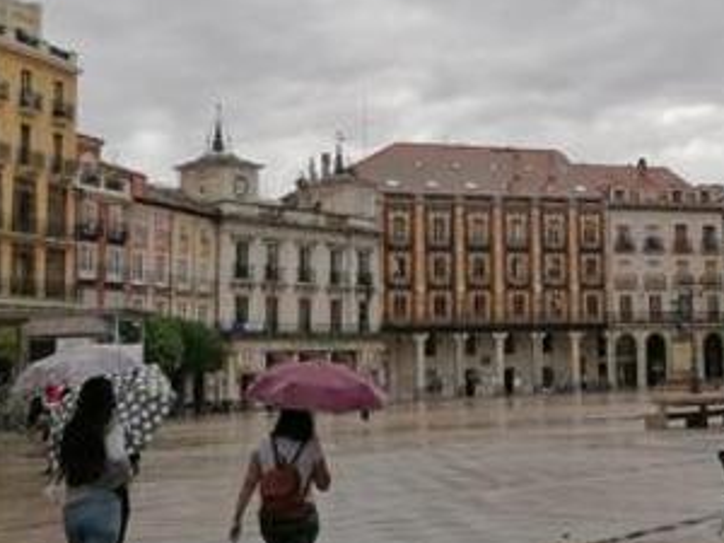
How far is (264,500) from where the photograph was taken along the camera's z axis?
6.84 meters

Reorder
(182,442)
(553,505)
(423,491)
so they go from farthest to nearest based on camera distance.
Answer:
1. (182,442)
2. (423,491)
3. (553,505)

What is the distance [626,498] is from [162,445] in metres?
21.0

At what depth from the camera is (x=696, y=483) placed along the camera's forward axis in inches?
620

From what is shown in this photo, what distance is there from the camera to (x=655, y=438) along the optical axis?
27.3 m

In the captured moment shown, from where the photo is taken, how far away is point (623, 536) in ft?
35.6

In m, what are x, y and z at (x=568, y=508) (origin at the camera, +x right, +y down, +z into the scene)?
(2.39, 2.74, 13.50)

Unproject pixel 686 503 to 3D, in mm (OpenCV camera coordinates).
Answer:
(3783, 2705, 13464)

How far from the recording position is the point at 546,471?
18805mm

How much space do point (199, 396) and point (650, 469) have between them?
5427cm

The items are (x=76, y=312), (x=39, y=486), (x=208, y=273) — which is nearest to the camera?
(x=39, y=486)

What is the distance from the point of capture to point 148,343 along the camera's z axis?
5552cm

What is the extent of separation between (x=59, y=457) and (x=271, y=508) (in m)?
1.20

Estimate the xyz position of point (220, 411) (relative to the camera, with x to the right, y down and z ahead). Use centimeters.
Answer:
(-793, 794, 6773)

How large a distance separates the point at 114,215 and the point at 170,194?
25.9 feet

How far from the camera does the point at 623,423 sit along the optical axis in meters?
35.5

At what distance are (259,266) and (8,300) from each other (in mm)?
27020

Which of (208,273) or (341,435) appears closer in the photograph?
(341,435)

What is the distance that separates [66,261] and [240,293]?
68.6 feet

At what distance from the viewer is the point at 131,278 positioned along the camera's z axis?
67672 millimetres

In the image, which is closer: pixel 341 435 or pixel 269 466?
pixel 269 466

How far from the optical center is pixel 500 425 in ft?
122

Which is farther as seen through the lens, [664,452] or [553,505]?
[664,452]
